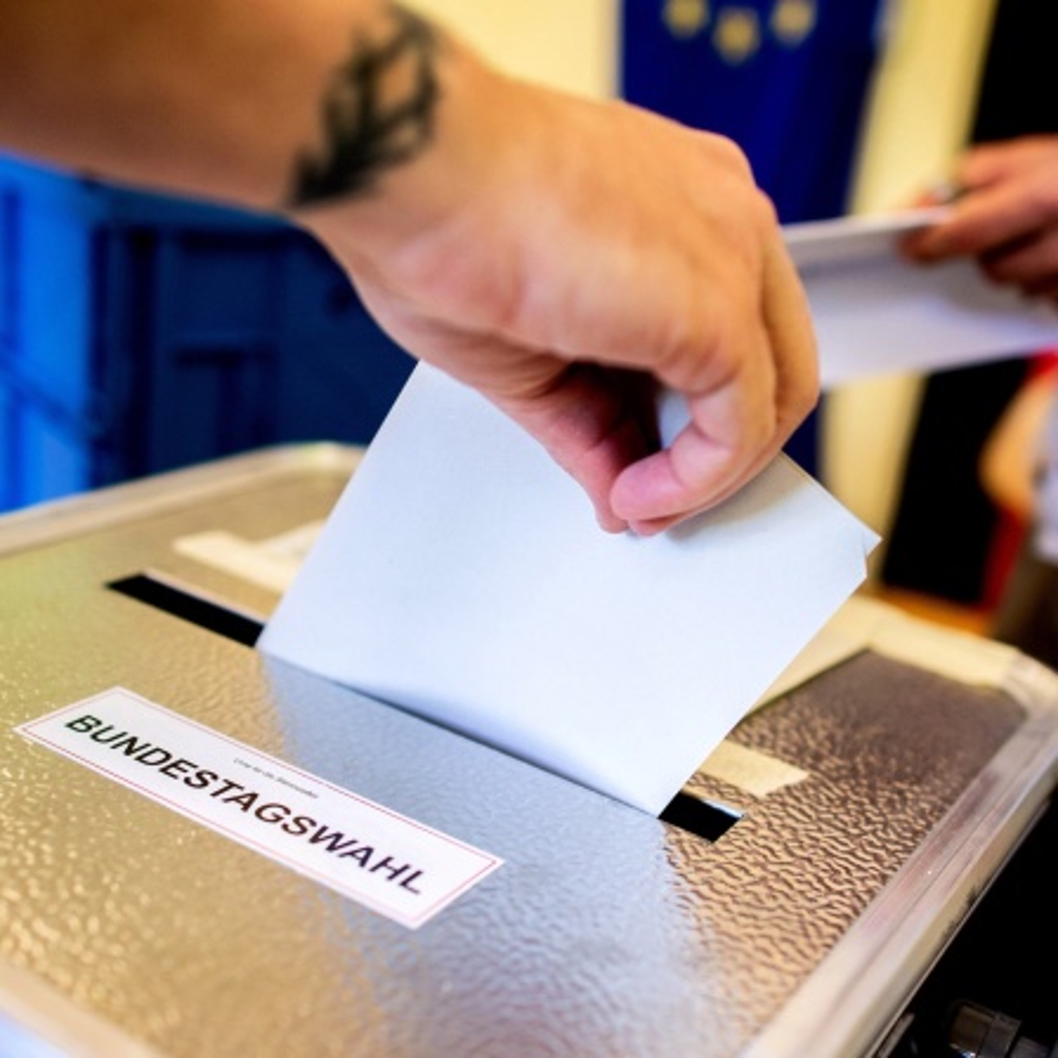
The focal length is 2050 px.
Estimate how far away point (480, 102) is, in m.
0.507
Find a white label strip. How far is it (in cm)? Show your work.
Location: (268, 806)
Endpoints: (31, 721), (471, 886)
Size in the image = √((471 − 31)² + (886 − 721)²) = 470 px
Real size ≈ 14.5 cm
Depth = focal length × real size / size in the image = 2050 × 14.5 / 470 = 63.2 cm
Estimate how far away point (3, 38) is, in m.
0.461
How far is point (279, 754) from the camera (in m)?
0.668
